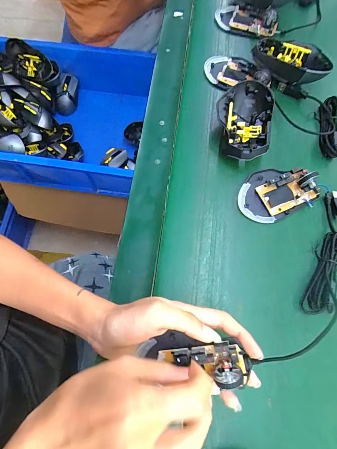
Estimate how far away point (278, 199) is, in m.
0.33
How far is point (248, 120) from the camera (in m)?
0.35
